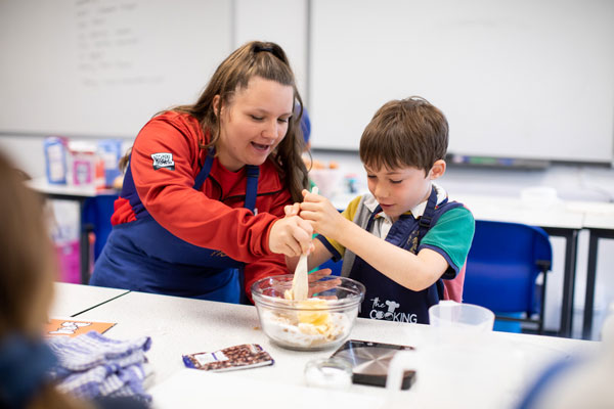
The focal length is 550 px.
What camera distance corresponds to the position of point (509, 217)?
2609 millimetres

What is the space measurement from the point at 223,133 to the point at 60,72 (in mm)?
3955

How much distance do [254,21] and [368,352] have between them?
11.6 feet

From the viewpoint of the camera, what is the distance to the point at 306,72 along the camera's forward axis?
4.03m

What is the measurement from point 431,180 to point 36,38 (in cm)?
458

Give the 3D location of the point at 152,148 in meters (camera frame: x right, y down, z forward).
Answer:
(-0.39, -0.14, 1.39)

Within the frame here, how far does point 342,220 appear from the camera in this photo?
1.28 metres

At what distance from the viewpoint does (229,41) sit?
425 centimetres

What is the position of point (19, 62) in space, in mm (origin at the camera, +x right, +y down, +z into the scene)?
(-2597, -1282, 4961)

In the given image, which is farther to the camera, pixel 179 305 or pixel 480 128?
pixel 480 128

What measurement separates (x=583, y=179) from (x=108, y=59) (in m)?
3.78

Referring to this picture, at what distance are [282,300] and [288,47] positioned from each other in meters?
3.25

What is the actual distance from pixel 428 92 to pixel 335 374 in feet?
10.3

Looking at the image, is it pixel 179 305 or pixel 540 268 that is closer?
pixel 179 305

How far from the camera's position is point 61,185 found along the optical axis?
3285 millimetres

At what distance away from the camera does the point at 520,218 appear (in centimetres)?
259

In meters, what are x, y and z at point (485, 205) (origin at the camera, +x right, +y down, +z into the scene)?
(0.97, 0.00, 2.97)

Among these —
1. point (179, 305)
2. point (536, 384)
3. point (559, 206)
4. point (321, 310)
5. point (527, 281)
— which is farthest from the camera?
point (559, 206)

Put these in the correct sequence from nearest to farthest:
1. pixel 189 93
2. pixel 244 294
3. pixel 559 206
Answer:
pixel 244 294 < pixel 559 206 < pixel 189 93

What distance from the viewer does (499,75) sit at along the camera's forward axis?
3.62 meters

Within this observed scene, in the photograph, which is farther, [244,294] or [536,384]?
[244,294]

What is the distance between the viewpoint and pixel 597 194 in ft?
11.5

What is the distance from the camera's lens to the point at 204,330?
120cm
